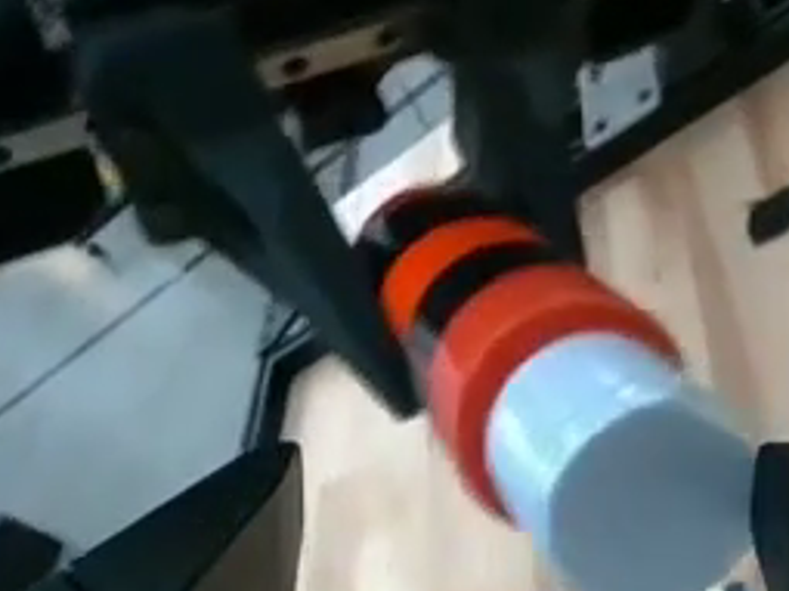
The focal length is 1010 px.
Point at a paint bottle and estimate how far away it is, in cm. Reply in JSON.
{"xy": [601, 453], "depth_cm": 10.2}
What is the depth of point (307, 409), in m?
0.67
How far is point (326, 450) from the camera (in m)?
0.63
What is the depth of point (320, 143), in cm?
23.0
